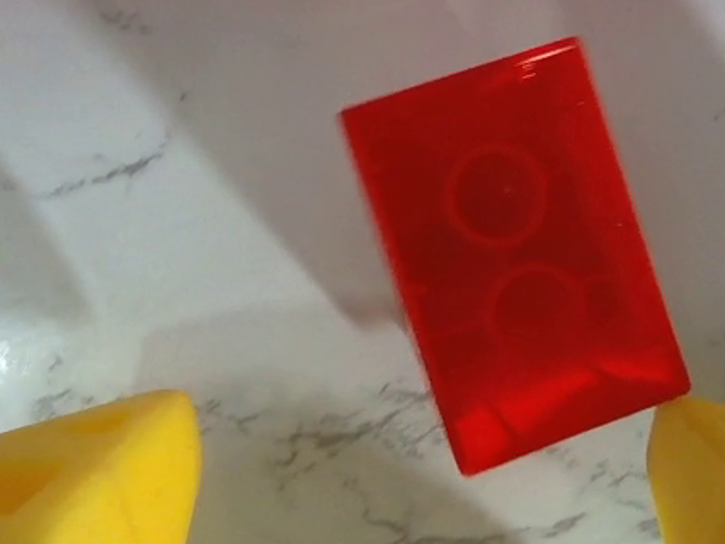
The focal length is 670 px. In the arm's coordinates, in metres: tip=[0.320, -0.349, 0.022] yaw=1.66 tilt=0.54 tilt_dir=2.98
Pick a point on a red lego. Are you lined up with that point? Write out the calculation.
Red lego: pixel (509, 252)
Where the gripper would land: (424, 428)
Gap right in the picture ≈ 0.009 m
Gap up in the picture ≈ 0.026 m
Picture right, in the arm's axes = (cos(yaw), sin(yaw)) = (cos(1.66), sin(1.66)) = (-0.089, 0.996)
Picture up, in the arm's axes = (-sin(yaw), cos(yaw)) = (-0.996, -0.089)
Move = gap right × picture right + gap up × picture up = 0.009 × (-0.089, 0.996) + 0.026 × (-0.996, -0.089) = (-0.027, 0.007) m
New position = tip + move = (0.320, -0.349) + (-0.027, 0.007) = (0.293, -0.342) m
Length of the move = √((-0.027)² + 0.007²) = 0.028 m
Lined up (within 0.02 m)? 0.028 ≥ 0.02, so no
